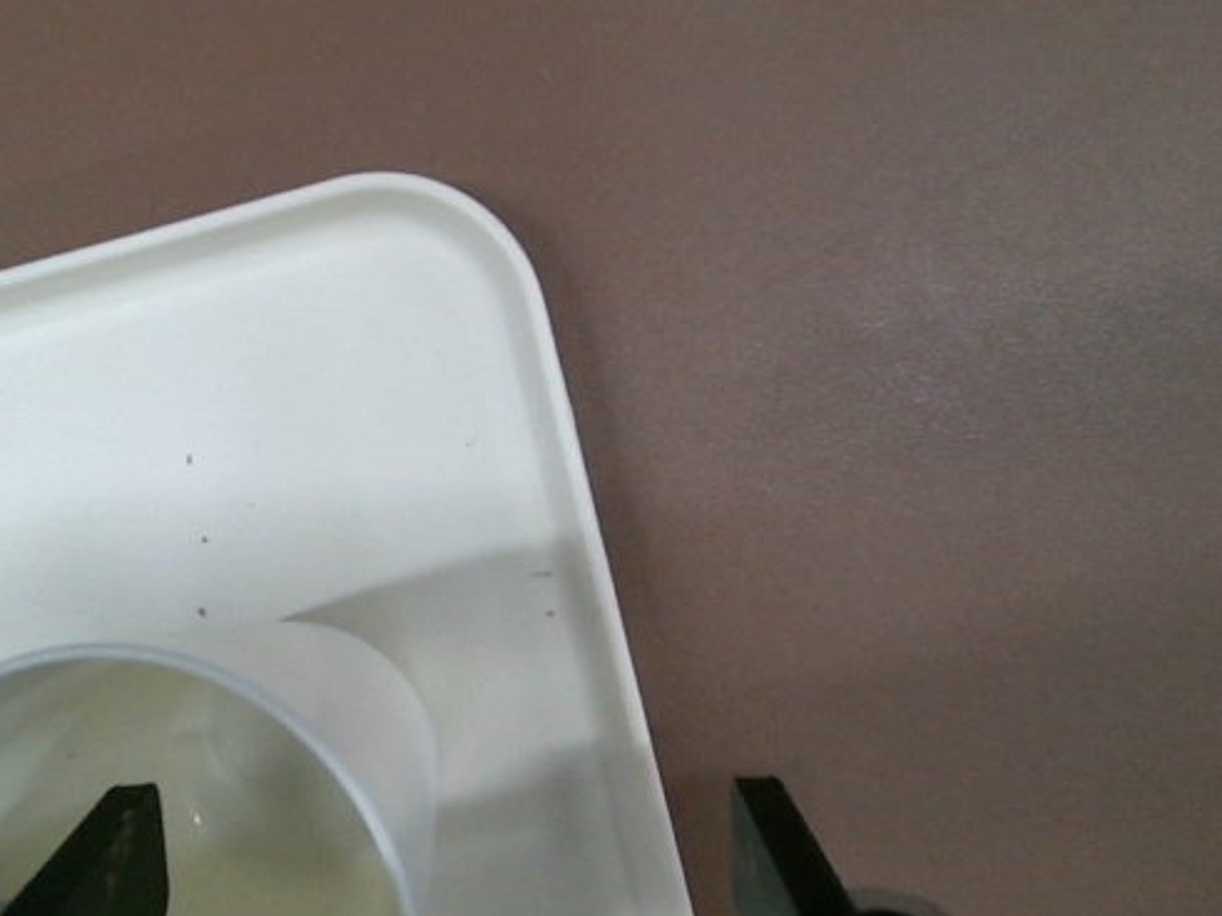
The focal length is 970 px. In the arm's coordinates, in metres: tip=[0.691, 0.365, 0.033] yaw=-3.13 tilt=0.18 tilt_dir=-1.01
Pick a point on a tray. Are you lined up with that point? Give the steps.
Tray: pixel (275, 406)
Spot straight below the gripper: (447, 797)
Gap right in the image ≈ -0.040 m
Gap up in the image ≈ 0.070 m
Image right, in the arm's axes = (cos(yaw), sin(yaw)) = (cos(-3.13), sin(-3.13)) = (-1.000, -0.012)
Image up, in the arm's axes = (-sin(yaw), cos(yaw)) = (0.012, -1.000)
Move = gap right × image right + gap up × image up = -0.040 × (-1.000, -0.012) + 0.070 × (0.012, -1.000) = (0.041, -0.070) m
Target = tip + move = (0.691, 0.365) + (0.041, -0.070) = (0.732, 0.295) m
Length of the move = √(0.041² + (-0.070)²) = 0.081 m
Lined up (within 0.02 m)? 0.081 ≥ 0.02, so no
